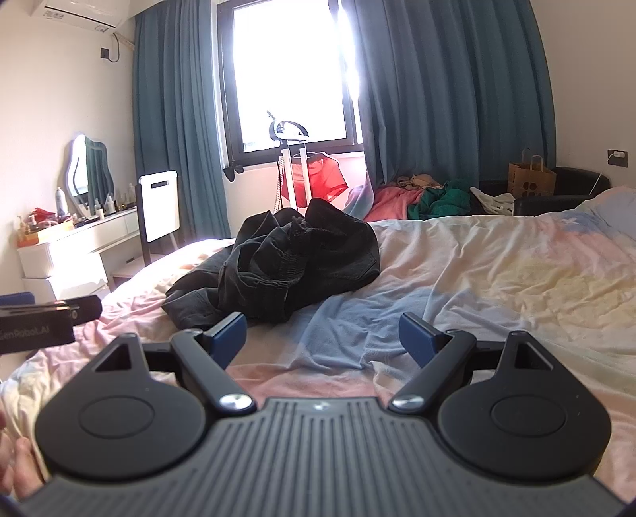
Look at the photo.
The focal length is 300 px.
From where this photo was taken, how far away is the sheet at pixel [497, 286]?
0.50 meters

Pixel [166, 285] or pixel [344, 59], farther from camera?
pixel [344, 59]

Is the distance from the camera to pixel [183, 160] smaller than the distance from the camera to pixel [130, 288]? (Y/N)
N

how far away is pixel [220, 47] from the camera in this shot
1.83 meters

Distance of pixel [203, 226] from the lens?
2.04 meters

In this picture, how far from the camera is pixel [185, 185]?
1.99 meters

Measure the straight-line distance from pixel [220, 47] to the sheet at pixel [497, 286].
2.40 meters

